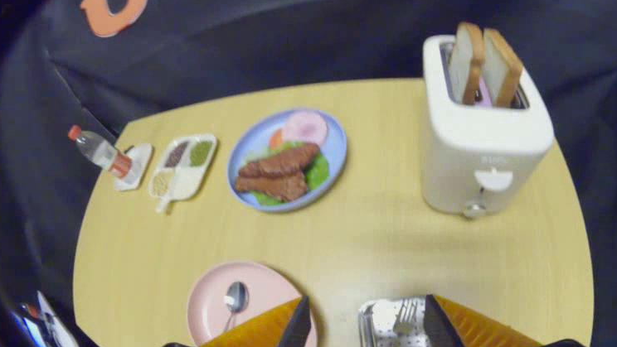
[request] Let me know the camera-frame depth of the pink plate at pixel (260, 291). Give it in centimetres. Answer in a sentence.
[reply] The distance between the lens and the pink plate at pixel (260, 291) is 32.6 cm.
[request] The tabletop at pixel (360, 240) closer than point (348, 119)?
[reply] yep
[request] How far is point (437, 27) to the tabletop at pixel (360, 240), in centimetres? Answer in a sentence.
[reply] The 3D distance between point (437, 27) and the tabletop at pixel (360, 240) comes to 50.8 cm.
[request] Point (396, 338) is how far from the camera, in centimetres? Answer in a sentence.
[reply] In this image, the depth of point (396, 338) is roughly 23.7 cm.
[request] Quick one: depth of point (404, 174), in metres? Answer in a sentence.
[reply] The distance between the lens and point (404, 174) is 0.372 m.
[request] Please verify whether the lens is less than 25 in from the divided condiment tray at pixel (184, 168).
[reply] yep
